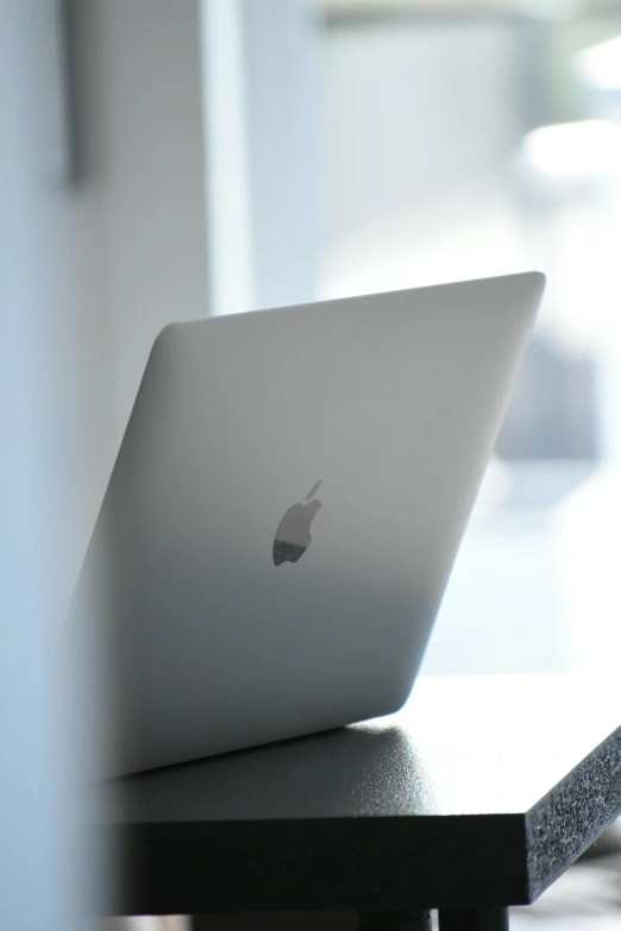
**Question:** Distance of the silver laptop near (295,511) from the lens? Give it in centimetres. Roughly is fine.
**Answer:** 77 cm

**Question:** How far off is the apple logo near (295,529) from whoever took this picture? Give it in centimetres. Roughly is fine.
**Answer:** 77 cm

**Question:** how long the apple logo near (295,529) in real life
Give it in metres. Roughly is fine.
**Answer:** 0.04 m

